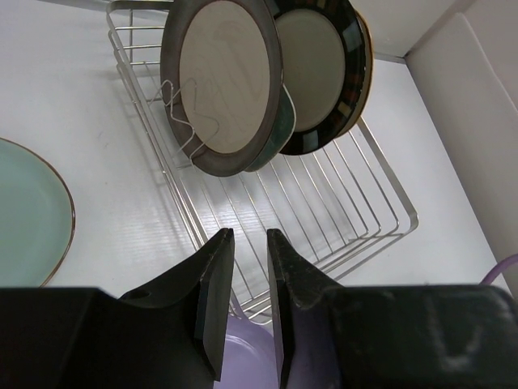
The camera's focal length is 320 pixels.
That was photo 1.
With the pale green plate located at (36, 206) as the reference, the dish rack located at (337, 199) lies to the right in the picture.
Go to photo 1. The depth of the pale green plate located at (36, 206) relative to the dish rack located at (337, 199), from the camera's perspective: closer.
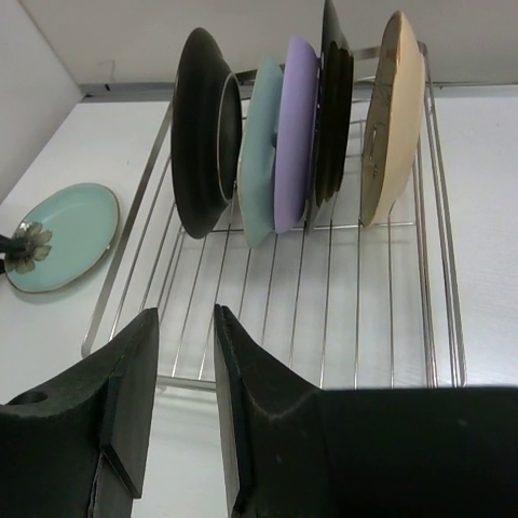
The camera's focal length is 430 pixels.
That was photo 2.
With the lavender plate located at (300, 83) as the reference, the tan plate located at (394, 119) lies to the right in the picture.
